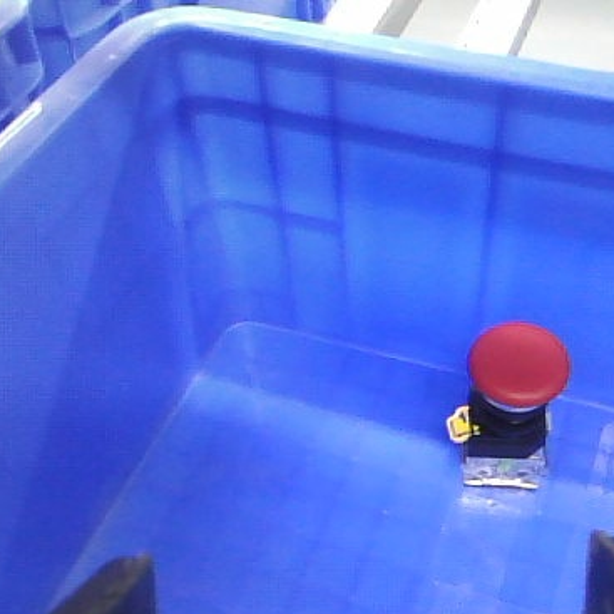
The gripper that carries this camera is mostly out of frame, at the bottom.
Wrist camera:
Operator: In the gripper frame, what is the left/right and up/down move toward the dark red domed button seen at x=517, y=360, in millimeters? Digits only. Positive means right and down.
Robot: 57, 30
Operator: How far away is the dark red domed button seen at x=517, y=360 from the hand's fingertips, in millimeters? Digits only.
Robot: 207
